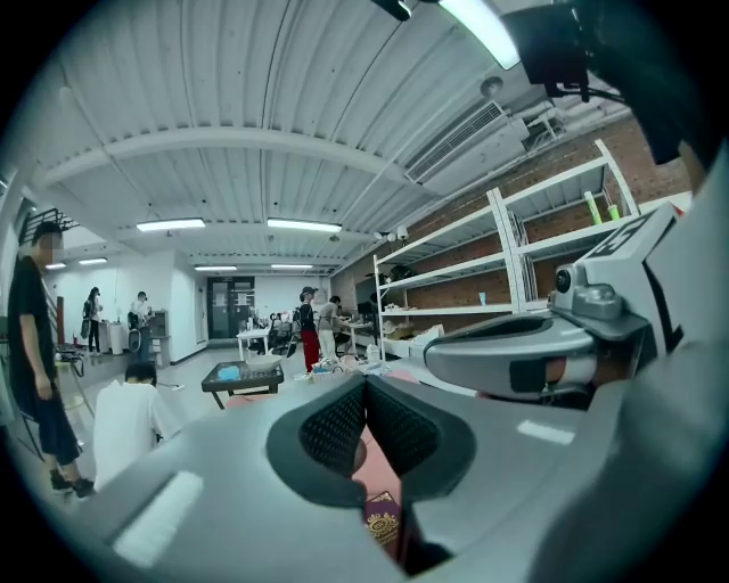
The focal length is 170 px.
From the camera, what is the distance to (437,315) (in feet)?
8.17

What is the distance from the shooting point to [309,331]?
3041 mm

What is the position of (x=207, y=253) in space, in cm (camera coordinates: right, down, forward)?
(-433.9, -102.8, 374.5)

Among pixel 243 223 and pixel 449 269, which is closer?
pixel 449 269

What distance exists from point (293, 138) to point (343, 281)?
15.515 feet

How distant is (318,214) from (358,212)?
0.75 metres

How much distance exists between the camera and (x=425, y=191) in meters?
2.16

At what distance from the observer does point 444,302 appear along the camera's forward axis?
2.41 meters

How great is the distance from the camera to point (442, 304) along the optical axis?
2439 millimetres

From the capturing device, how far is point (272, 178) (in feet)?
6.28

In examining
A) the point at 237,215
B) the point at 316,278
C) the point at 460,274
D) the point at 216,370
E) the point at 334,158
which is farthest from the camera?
the point at 316,278

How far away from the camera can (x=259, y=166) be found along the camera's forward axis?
1.66 metres

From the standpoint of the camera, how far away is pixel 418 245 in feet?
6.70

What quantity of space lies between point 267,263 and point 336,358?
383.7 centimetres

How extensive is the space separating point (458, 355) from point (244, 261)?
5577 millimetres

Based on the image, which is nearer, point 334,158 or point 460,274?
point 334,158

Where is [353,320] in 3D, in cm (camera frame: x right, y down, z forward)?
(-28.6, 78.9, 443.4)
